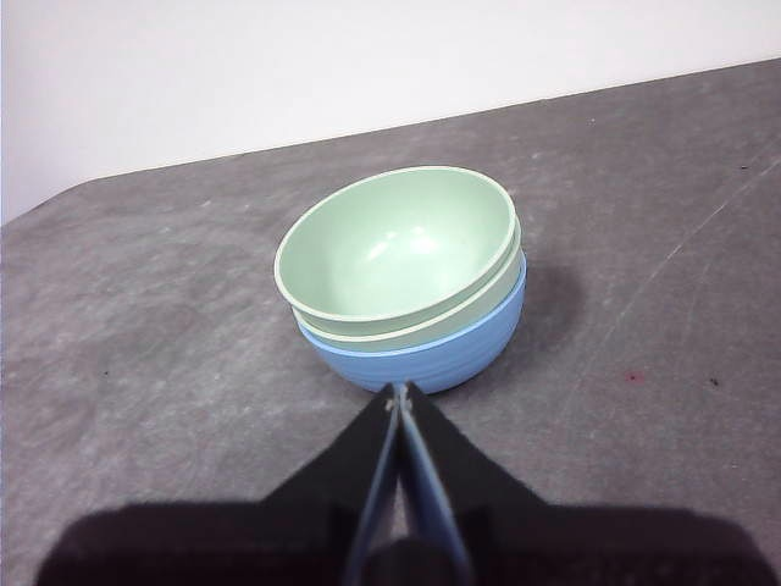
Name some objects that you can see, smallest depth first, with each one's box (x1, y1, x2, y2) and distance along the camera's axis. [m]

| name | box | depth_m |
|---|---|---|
| light green bowl | [293, 221, 524, 352] | 0.266 |
| blue bowl | [299, 256, 526, 393] | 0.273 |
| light green bowl | [275, 166, 516, 336] | 0.387 |

